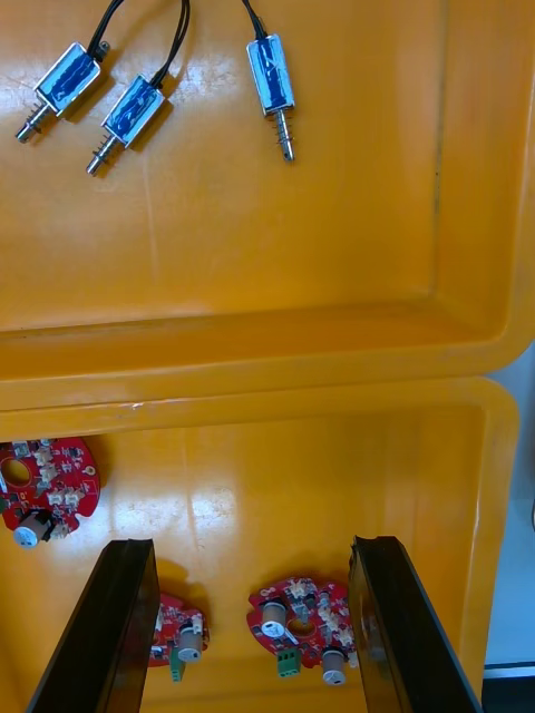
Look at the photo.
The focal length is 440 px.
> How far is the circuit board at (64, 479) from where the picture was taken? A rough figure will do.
About 0.25 m from the camera.
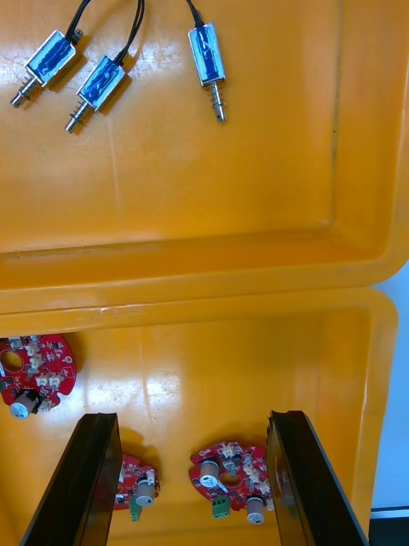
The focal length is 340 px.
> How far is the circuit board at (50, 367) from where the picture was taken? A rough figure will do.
About 0.25 m from the camera.
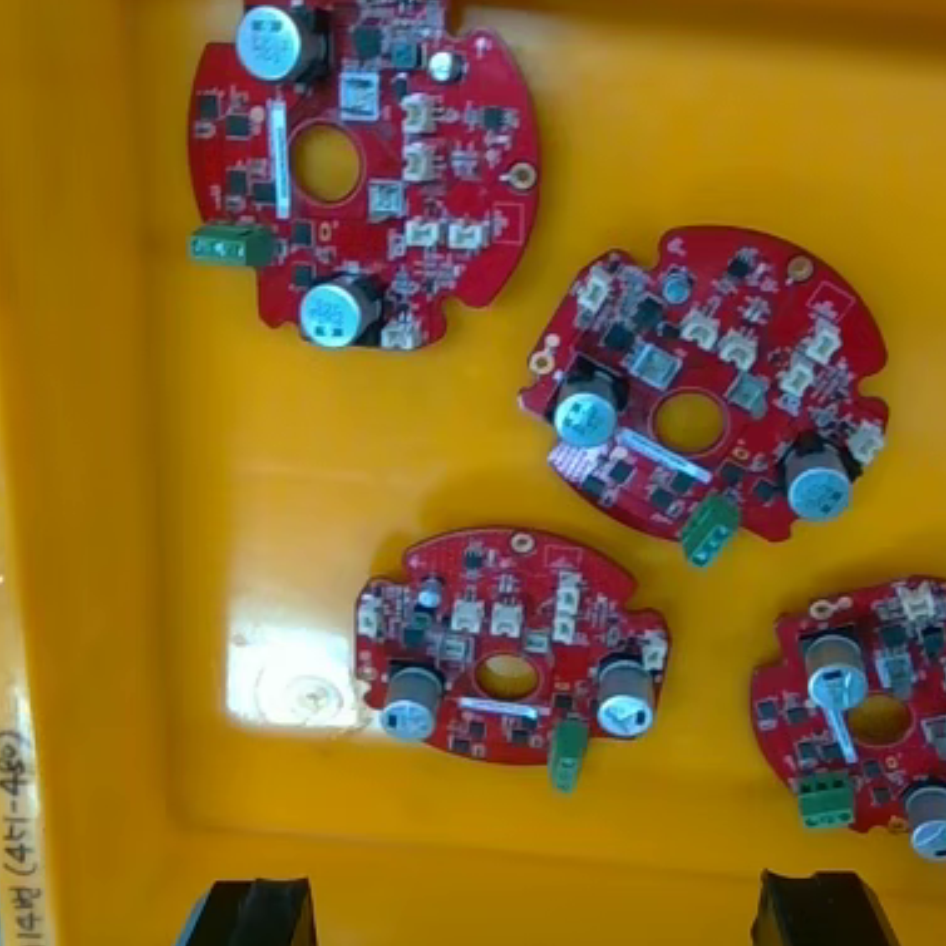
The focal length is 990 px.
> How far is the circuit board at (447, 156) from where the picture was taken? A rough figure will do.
About 0.24 m from the camera.
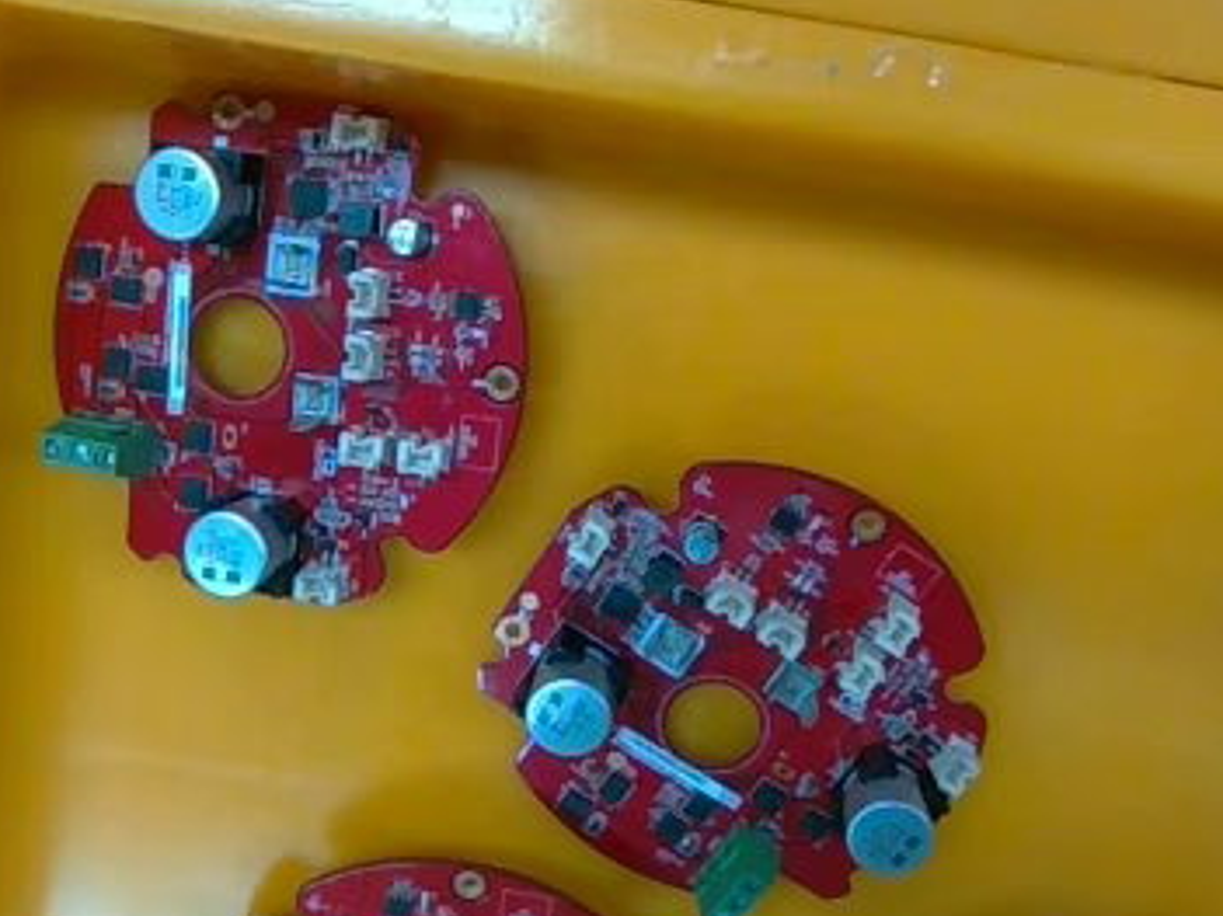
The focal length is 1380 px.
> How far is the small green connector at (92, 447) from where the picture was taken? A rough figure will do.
About 0.25 m from the camera.
